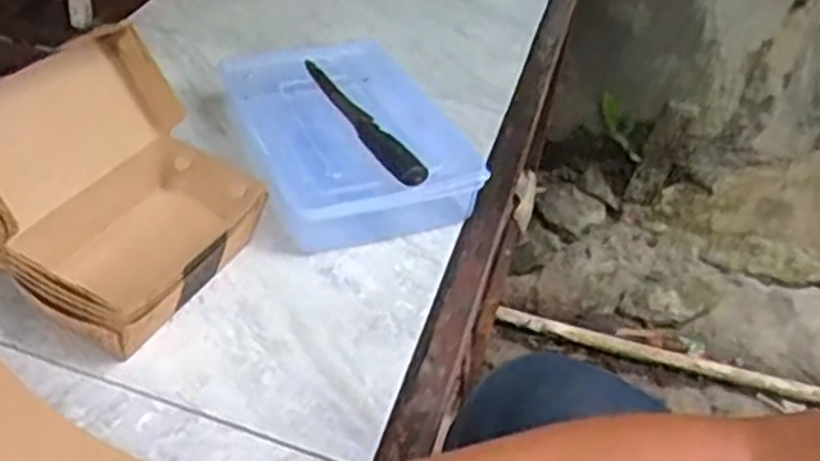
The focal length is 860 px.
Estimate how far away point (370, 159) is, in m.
0.826
